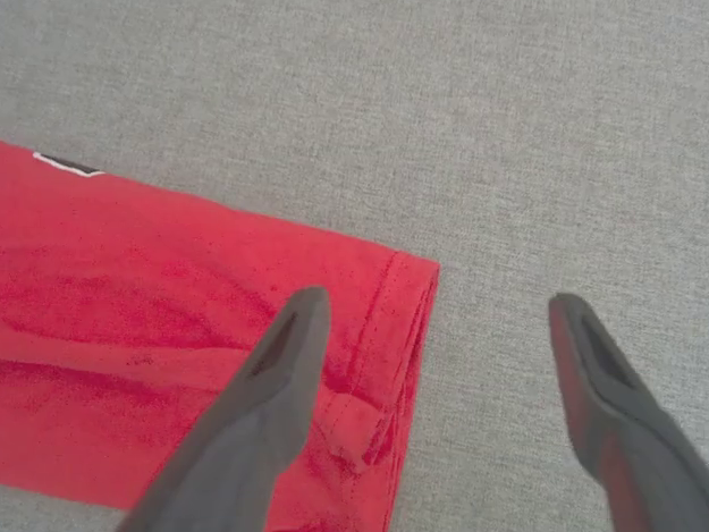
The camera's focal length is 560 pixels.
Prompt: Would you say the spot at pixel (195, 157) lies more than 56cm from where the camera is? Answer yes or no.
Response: No.

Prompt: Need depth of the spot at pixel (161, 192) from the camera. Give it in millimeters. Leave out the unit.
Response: 235

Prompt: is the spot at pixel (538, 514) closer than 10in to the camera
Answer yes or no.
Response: Yes.

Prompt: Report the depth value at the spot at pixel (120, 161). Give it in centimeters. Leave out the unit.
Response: 24.7

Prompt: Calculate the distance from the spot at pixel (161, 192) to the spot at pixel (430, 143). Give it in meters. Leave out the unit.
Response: 0.112

